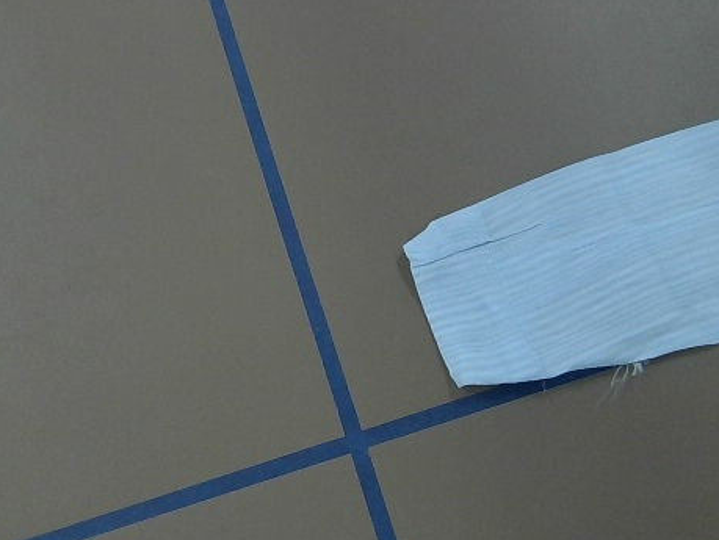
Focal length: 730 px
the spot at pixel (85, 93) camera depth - 47.4 cm
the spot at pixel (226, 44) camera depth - 47.6 cm
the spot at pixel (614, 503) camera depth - 39.4 cm
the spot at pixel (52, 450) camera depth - 41.7 cm
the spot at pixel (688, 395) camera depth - 40.5 cm
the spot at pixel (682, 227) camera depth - 42.7 cm
